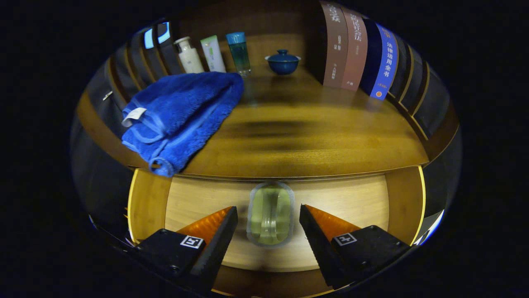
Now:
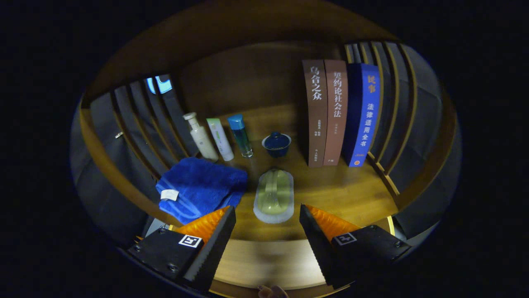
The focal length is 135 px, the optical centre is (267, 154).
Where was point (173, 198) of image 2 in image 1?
[136, 115]
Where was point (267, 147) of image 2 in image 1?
[271, 60]
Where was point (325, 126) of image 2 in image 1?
[346, 44]
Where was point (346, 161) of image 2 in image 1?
[366, 91]
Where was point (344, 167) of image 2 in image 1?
[365, 96]
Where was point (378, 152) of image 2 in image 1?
[400, 90]
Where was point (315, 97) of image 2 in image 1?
[334, 19]
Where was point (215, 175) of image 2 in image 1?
[198, 79]
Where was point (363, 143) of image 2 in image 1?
[386, 73]
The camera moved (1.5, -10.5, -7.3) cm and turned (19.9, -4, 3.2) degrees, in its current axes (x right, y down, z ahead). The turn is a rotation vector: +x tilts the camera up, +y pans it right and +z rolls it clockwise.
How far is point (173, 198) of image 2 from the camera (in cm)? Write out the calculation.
Match in image 1: (136, 115)
Lens distortion: too large to triangulate
Estimated depth ≈ 20.9 cm
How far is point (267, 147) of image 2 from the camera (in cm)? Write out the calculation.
Match in image 1: (271, 60)
Lens distortion: too large to triangulate
Estimated depth ≈ 33.6 cm
